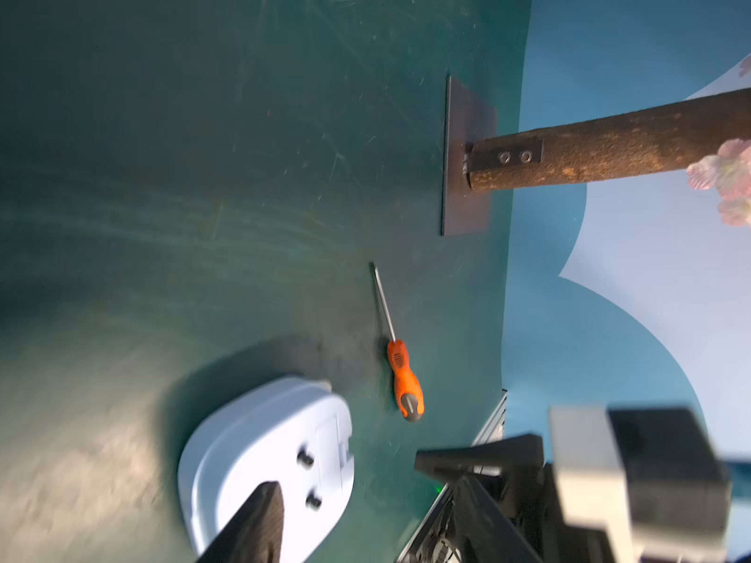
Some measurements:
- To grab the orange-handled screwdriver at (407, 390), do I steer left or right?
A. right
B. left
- A
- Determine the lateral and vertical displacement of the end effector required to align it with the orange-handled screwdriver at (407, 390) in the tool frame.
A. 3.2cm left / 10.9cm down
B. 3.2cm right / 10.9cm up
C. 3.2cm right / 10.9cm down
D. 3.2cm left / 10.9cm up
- C
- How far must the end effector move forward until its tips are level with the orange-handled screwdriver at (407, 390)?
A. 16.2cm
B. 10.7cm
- A
